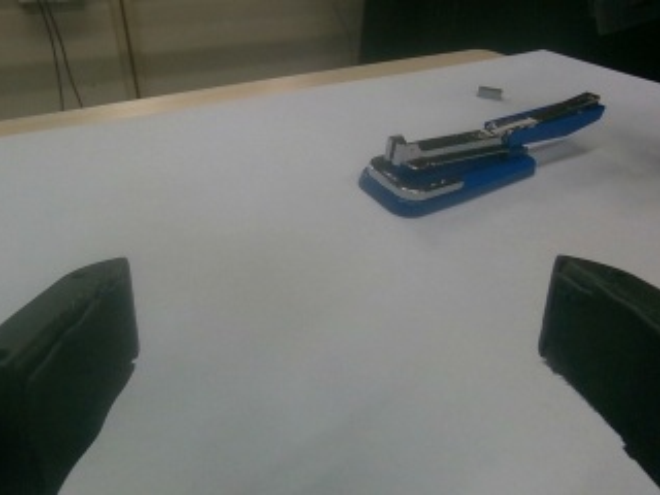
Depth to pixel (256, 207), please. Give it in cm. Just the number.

28.6

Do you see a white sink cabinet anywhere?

No

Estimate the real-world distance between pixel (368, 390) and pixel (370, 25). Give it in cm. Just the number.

153.5

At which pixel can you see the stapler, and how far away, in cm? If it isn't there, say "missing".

(475, 155), 31.7 centimetres

